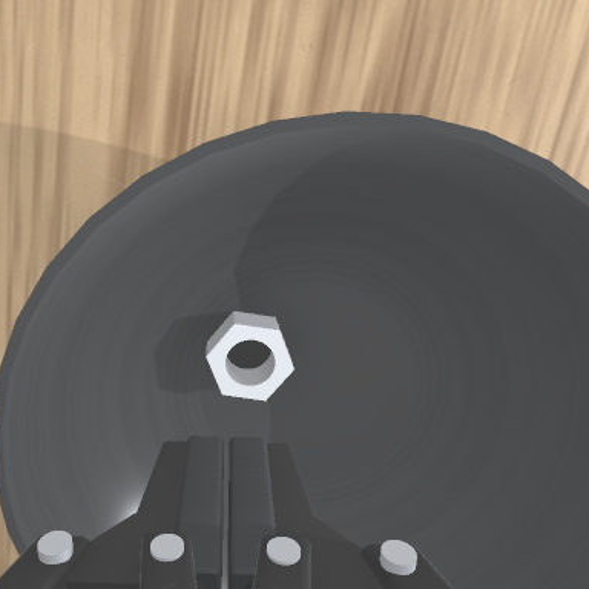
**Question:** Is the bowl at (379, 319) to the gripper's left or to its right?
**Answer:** Right.

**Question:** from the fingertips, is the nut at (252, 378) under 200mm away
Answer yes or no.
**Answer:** Yes.

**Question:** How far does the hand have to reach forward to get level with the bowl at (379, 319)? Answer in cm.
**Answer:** Approximately 9.5cm.

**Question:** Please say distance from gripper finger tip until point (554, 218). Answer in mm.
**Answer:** Approximately 109mm.

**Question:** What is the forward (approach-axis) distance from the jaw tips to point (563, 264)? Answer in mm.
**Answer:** Approximately 62mm.

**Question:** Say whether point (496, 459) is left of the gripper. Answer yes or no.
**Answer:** No.

